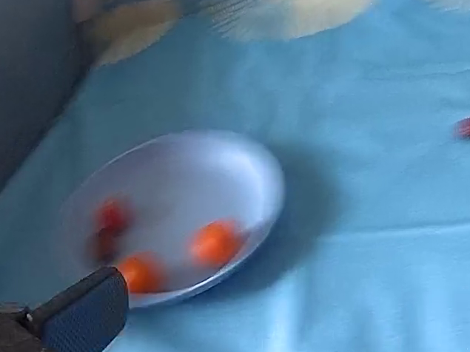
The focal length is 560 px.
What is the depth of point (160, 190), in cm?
50.9
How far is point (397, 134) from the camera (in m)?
0.527
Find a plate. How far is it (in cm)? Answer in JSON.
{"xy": [192, 179], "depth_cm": 51.3}
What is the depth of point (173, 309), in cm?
40.5
